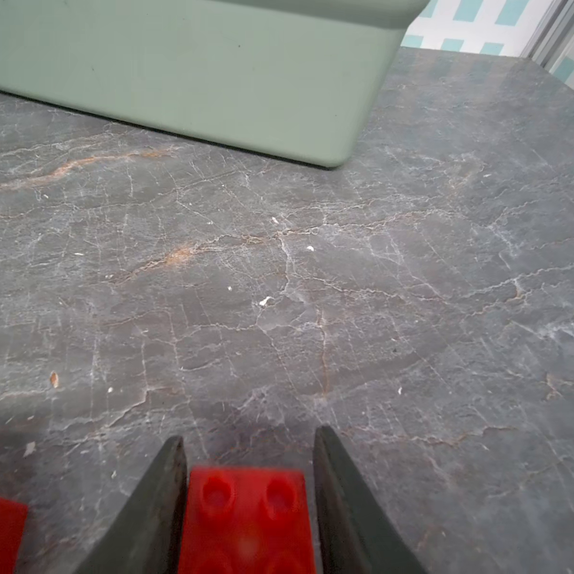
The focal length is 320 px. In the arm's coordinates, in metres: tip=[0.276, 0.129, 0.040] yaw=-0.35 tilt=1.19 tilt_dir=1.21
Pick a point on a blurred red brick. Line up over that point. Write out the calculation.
Blurred red brick: at (243, 516)
Where the gripper would land: (243, 485)
Offset right in the image: about -0.001 m
Offset up in the image: about -0.014 m
Image right, in the arm's axes = (cos(yaw), sin(yaw)) = (cos(-0.35), sin(-0.35)) = (0.939, -0.343)
Image up, in the arm's axes = (-sin(yaw), cos(yaw)) = (0.343, 0.939)
Move = offset right * image right + offset up * image up = -0.001 * (0.939, -0.343) + (-0.014) * (0.343, 0.939) = (-0.006, -0.013) m
New position = tip + move = (0.276, 0.129) + (-0.006, -0.013) = (0.270, 0.116) m
Distance to move = sqrt((-0.006)^2 + (-0.013)^2) = 0.014 m
Lined up to begin with (within 0.02 m)? 0.014 < 0.02, so yes
